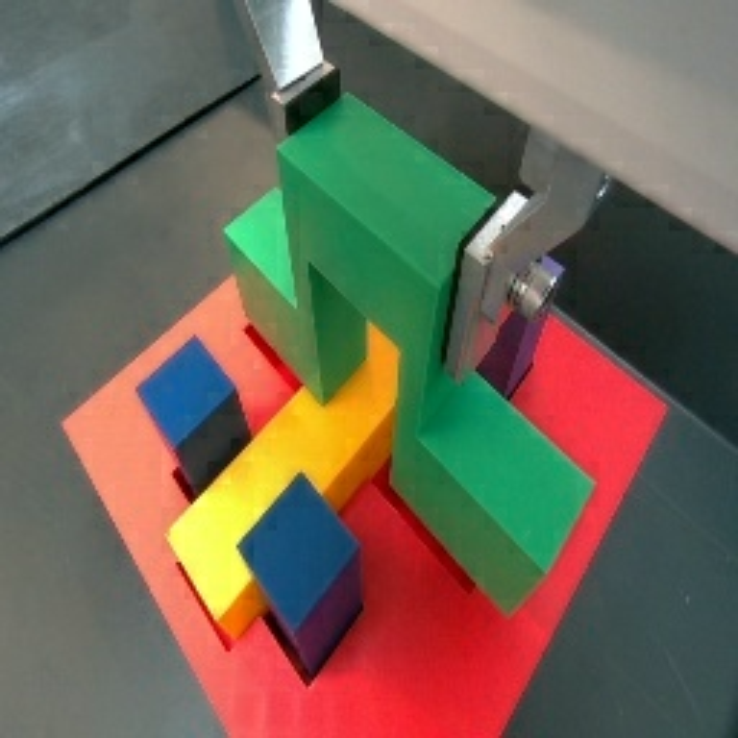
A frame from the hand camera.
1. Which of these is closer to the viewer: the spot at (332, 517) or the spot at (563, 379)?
spot at (332, 517)
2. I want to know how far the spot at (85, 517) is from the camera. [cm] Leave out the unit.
27.1
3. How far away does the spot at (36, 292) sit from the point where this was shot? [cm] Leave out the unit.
35.5
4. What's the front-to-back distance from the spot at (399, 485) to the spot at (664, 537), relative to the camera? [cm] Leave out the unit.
7.4
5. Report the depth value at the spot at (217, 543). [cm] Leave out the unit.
18.1
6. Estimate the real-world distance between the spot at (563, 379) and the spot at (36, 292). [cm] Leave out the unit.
38.9
